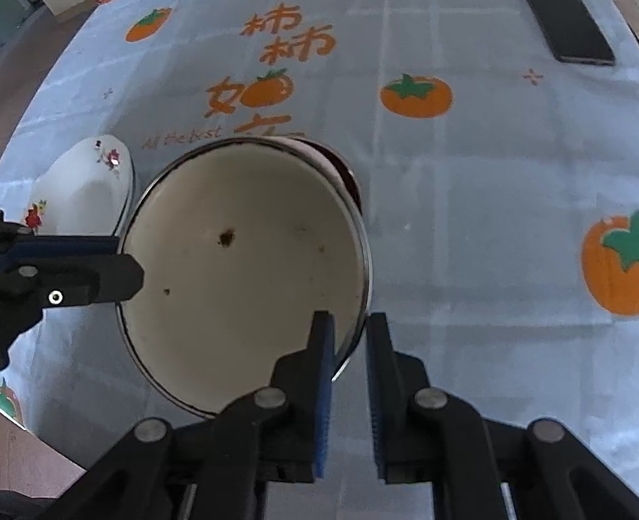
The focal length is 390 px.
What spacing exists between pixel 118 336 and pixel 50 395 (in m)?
0.12

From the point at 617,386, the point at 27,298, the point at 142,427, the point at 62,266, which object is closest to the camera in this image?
the point at 142,427

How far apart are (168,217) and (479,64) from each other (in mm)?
312

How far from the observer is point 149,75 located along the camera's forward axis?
1.431 feet

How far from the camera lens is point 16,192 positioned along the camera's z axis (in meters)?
0.44

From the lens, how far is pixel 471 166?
275 mm

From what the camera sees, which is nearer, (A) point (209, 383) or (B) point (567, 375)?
(A) point (209, 383)

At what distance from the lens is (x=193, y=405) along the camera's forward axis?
143 mm

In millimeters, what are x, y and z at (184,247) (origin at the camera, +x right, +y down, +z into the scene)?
(-61, -5, 168)

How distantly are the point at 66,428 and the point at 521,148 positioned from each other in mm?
482

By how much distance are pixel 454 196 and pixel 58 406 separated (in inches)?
16.22

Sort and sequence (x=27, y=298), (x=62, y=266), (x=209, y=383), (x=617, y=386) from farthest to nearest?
1. (x=617, y=386)
2. (x=209, y=383)
3. (x=62, y=266)
4. (x=27, y=298)

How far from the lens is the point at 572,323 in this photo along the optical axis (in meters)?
0.22

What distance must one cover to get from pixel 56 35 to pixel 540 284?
4.47 metres

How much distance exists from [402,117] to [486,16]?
0.18 meters

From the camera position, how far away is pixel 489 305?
0.781ft

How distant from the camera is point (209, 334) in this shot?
16.5 cm

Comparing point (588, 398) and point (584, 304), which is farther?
point (584, 304)

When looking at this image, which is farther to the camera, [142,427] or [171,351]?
[171,351]

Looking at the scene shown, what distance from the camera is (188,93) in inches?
15.51

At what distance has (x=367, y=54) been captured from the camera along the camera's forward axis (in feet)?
1.13

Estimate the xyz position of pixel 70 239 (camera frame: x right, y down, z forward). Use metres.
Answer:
(-0.104, -0.006, 0.136)

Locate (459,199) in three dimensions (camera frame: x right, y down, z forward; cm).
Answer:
(10.4, -4.4, 26.9)
